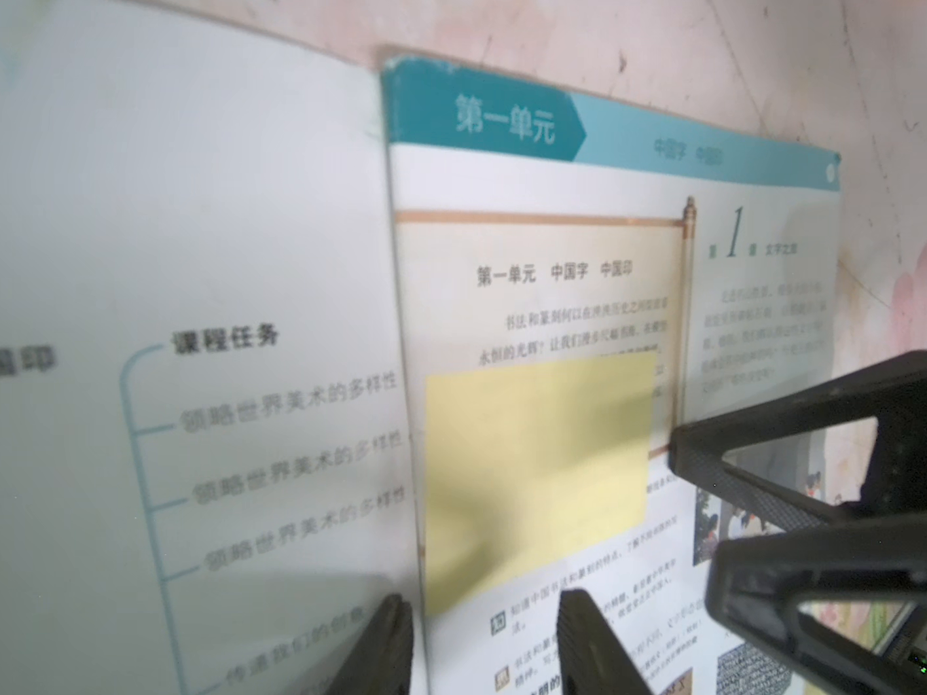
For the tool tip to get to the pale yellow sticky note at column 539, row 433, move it 13 millimeters right, 26 millimeters up and 27 millimeters forward.
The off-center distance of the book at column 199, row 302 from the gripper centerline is 45 millimeters left.
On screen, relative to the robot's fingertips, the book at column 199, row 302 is higher.
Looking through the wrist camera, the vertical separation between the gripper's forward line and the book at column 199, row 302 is 66 millimeters up.
